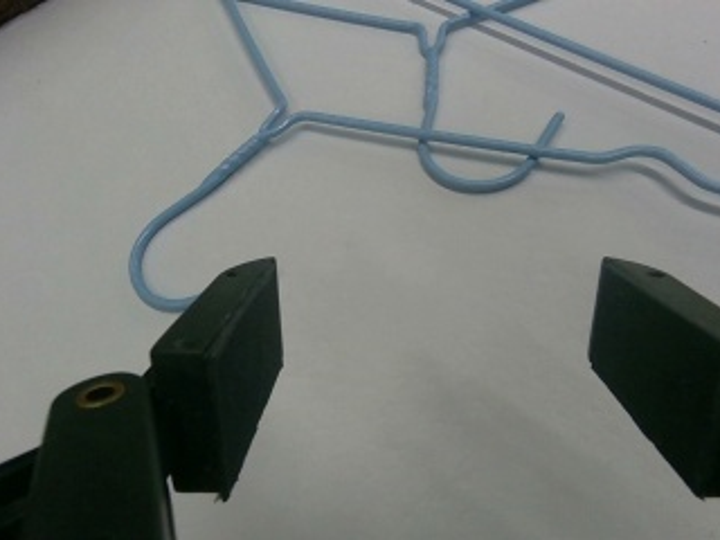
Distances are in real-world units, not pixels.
For the log: distance between the point at <457, 379> and the point at <34, 397>? A rough figure will do.
0.15m
How far away from the viewer does the point at <217, 104> sit? A rough figure will do.
0.24m
In this image, which is closer: the point at <34, 397> or the point at <628, 439>?
the point at <628, 439>
How far are the point at <286, 210> and the point at <217, 104> from each other? A rough figure will do.
0.08m
What is the true 3D distance from the point at <547, 169> to the point at <628, 439>? A rough figure will do.
0.10m
Work out which of the point at <286, 210> and the point at <451, 32> is closer to the camera.
the point at <286, 210>
Figure out whether the point at <547, 169> or the point at <457, 379> is nearer the camera.
the point at <457, 379>
